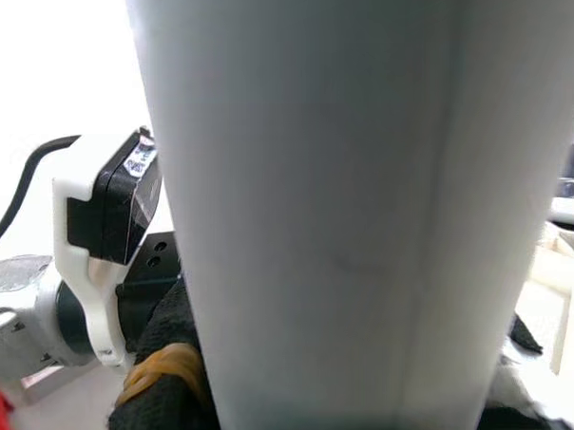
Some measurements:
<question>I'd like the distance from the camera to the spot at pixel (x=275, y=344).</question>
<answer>5.8 centimeters</answer>
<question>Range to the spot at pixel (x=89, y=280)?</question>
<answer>14.6 centimeters</answer>
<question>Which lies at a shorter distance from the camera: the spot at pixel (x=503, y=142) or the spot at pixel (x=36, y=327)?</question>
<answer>the spot at pixel (x=503, y=142)</answer>
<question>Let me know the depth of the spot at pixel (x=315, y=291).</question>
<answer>5.2 centimeters</answer>
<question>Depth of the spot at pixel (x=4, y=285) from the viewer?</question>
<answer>18.9 centimeters</answer>
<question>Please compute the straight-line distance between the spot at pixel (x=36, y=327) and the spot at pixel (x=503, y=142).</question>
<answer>20.9 centimeters</answer>
